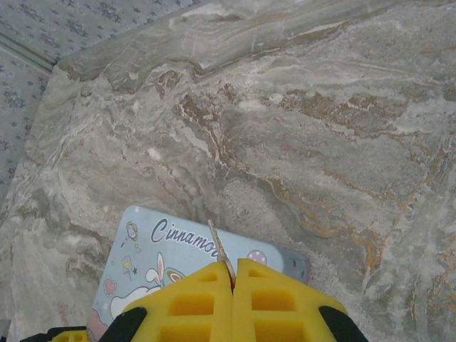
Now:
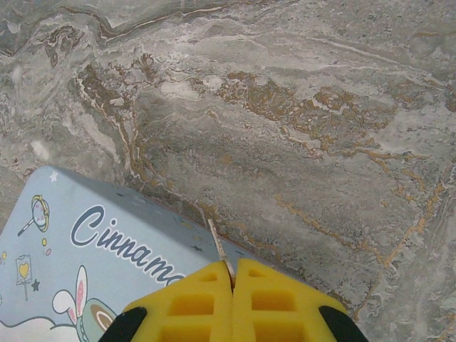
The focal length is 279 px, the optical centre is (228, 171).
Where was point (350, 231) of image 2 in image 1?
[378, 187]
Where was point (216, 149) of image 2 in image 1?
[280, 141]
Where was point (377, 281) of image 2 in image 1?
[398, 218]
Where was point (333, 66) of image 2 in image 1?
[361, 79]
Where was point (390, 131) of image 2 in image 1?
[404, 118]
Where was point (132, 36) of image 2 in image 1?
[217, 73]
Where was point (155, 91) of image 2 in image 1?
[235, 107]
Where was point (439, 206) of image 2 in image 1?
[441, 165]
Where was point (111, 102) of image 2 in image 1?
[204, 117]
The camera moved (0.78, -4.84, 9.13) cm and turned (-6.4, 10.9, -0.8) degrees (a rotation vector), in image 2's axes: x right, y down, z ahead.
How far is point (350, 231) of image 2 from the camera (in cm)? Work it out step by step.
Match in image 1: (378, 187)
Lens distortion: small
Without the rotation = (378, 187) rotated by (6.4, -10.9, 0.8) degrees = (315, 157)
Disparity in y = 157 − 231 = -74 px
Pixels from centre = 157 − 171 = -14 px
Depth = (focal length × move down − pixels from centre × move ahead) / disparity = (279 × (-4.84) − (-14) × 9.13) / (-74) = (-1350.36 − (-127.82)) / (-74) = -1222.54 / (-74) = 16.5 cm
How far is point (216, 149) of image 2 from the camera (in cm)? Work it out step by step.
Match in image 1: (280, 141)
Lens distortion: small
Without the rotation = (280, 141) rotated by (6.4, -10.9, 0.8) degrees = (227, 110)
Disparity in y = 110 − 149 = -39 px
Pixels from centre = 110 − 171 = -61 px
Depth = (focal length × move down − pixels from centre × move ahead) / disparity = (279 × (-4.84) − (-61) × 9.13) / (-39) = (-1350.36 − (-556.93)) / (-39) = -793.43 / (-39) = 20.3 cm
